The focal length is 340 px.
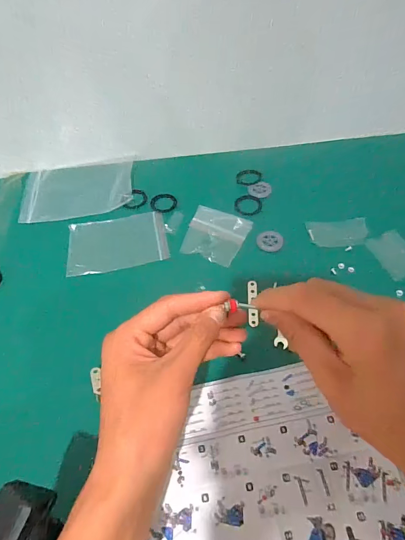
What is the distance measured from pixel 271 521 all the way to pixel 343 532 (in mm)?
57

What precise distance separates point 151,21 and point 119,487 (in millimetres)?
549

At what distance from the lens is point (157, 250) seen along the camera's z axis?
43.2 centimetres

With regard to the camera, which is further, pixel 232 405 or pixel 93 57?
pixel 93 57

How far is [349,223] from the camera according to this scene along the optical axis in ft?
1.429

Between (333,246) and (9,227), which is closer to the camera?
(333,246)

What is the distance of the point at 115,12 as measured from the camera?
465mm

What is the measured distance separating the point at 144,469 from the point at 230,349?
9.7 centimetres

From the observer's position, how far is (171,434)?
0.706ft

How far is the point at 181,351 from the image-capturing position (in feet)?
0.743

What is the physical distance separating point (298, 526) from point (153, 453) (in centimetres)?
15.2

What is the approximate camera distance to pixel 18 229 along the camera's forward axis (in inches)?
18.48

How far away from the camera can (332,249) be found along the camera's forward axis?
0.419 m

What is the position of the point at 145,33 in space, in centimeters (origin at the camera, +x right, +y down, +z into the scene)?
(-8.1, -33.5, 47.8)

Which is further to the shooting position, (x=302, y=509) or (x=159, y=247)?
(x=159, y=247)

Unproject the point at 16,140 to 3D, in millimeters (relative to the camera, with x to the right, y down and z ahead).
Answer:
(-295, -205, 534)

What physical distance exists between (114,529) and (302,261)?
322 mm

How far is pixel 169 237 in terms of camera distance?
445mm

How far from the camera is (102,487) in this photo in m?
0.201

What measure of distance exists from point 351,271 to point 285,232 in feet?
0.302

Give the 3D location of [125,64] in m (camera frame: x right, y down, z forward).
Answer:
(-0.113, -0.301, 0.493)

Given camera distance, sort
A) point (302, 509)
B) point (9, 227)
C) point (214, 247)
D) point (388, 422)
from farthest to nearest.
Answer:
point (9, 227), point (214, 247), point (302, 509), point (388, 422)

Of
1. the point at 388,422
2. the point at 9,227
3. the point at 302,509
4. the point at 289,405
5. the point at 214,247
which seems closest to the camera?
the point at 388,422
